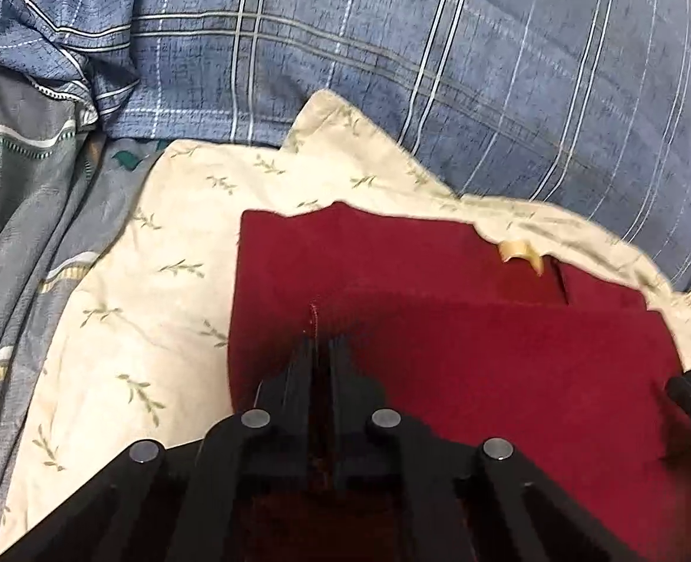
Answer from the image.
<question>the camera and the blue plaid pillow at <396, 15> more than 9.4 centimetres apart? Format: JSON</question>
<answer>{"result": true}</answer>
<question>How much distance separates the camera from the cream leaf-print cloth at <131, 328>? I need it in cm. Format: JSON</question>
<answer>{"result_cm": 14.4}</answer>
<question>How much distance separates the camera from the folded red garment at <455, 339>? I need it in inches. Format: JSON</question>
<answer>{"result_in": 6.3}</answer>
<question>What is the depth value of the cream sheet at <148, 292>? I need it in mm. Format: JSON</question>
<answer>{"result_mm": 161}</answer>
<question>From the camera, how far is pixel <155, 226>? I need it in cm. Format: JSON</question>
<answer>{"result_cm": 19.5}</answer>
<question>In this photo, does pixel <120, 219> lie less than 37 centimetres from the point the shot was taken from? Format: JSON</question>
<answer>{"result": true}</answer>
